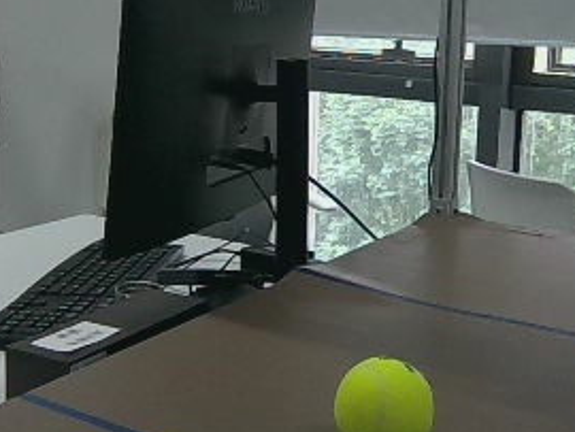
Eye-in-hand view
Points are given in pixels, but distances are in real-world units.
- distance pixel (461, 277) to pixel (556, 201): 101 centimeters.
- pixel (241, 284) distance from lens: 127 centimeters.
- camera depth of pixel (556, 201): 205 centimeters.
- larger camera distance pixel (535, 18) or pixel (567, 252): Pixel (535, 18).
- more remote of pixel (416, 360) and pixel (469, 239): Pixel (469, 239).
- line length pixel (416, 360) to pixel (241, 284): 44 centimeters.
